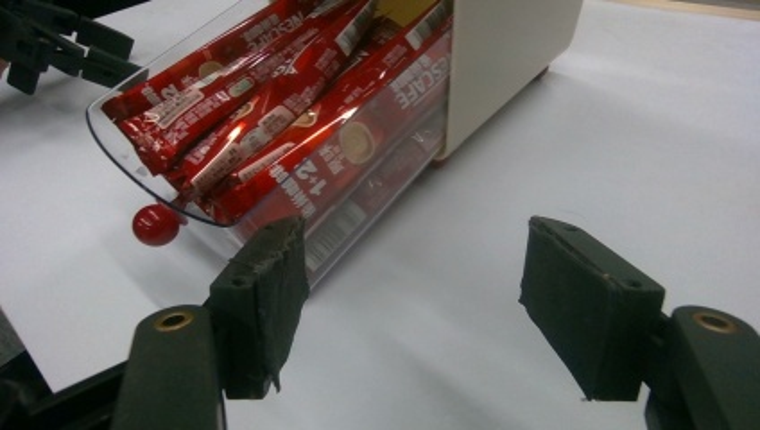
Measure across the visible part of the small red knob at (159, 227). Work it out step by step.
True size ≈ 1.7 cm
Edge pixels: (141, 209), (172, 240)
Size in pixels = √((172 − 141)² + (240 − 209)²) = 44 px
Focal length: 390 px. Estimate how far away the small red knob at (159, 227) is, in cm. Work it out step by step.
Distance = focal length × true size / size in pixels = 390 × 1.7 / 44 = 15.1 cm
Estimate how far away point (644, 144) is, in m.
0.223
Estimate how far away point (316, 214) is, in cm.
14.3
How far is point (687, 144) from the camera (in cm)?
22.0
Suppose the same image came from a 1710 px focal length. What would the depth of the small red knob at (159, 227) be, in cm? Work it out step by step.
Distance = focal length × true size / size in pixels = 1710 × 1.7 / 44 = 66.1 cm
